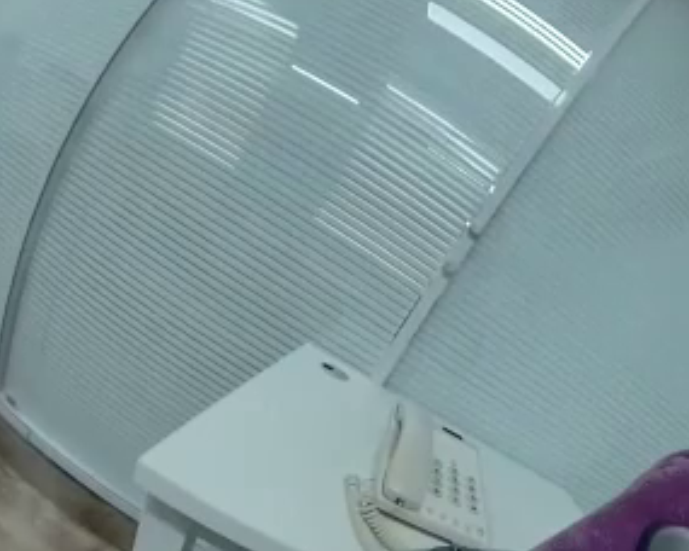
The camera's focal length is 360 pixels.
If you measured from the camera, how much farther would point (641, 441) be than the cloth at pixel (646, 515)? 644 mm
If you measured from the camera, how much farther would point (267, 296) be than point (197, 515)? 636 mm
If you measured from the camera, how much farther would point (448, 269) be than point (329, 404)? 221 mm
From where this photo was taken, how far away is point (477, 332)? 830 mm
Work out how far point (501, 177) is from the camera's viewpoint. 814 mm
